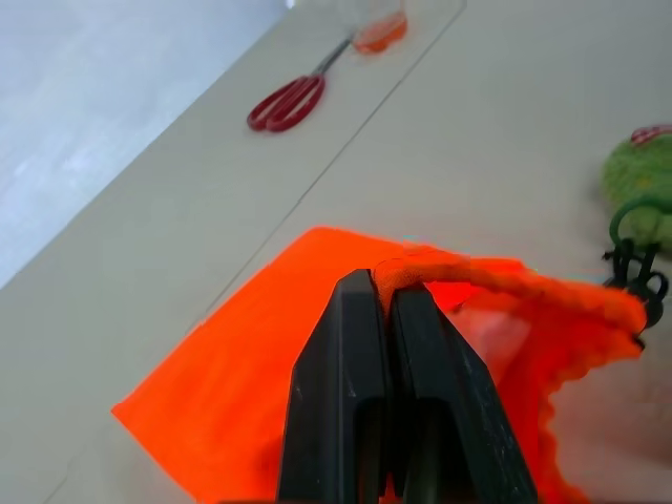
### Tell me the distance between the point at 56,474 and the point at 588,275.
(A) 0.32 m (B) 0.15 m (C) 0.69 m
A

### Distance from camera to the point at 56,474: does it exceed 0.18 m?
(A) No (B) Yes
B

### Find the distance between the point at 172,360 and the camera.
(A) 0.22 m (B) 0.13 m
A

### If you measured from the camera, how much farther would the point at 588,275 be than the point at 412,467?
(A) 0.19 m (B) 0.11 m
B

